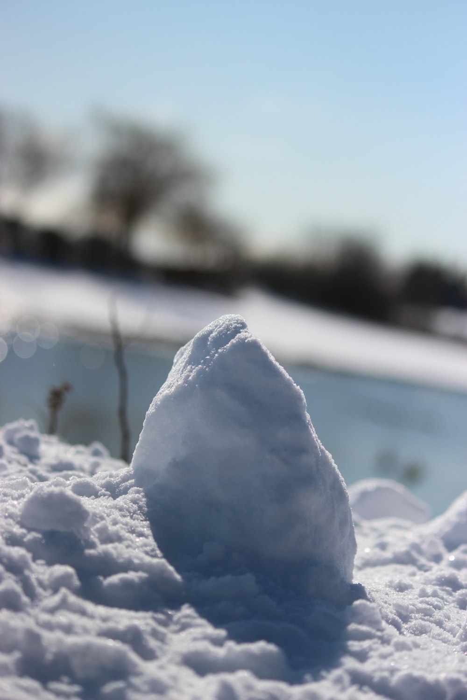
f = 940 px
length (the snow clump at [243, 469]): 17.2 centimetres
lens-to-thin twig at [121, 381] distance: 92.0 centimetres
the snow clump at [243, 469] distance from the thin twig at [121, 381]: 36.9 centimetres
